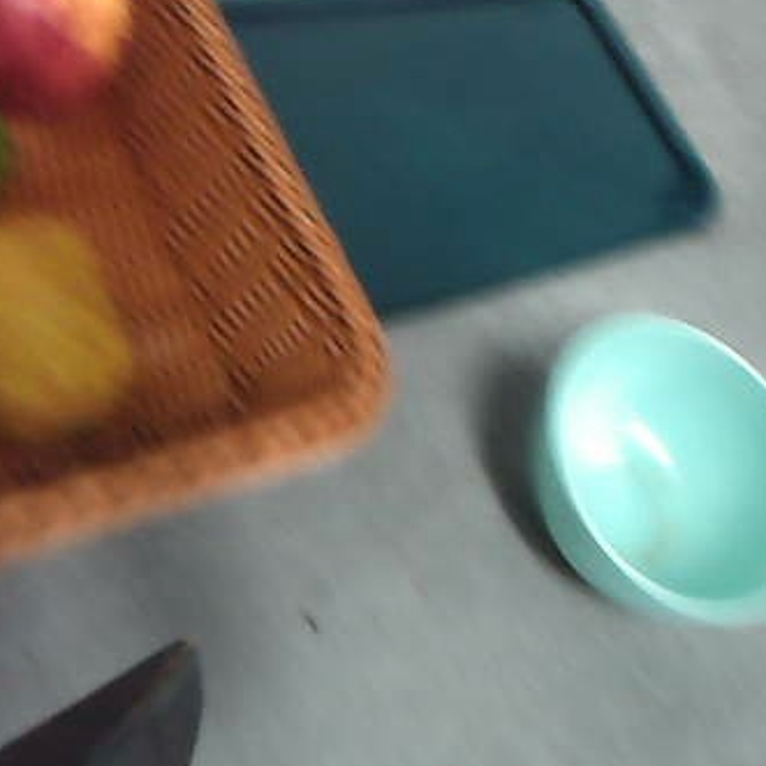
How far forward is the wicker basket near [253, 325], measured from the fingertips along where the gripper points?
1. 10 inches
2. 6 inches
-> 1.
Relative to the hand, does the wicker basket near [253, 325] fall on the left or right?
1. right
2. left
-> 2.
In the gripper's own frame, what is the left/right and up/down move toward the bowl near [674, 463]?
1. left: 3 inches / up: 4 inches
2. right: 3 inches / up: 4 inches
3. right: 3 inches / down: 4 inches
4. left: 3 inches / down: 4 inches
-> 3.
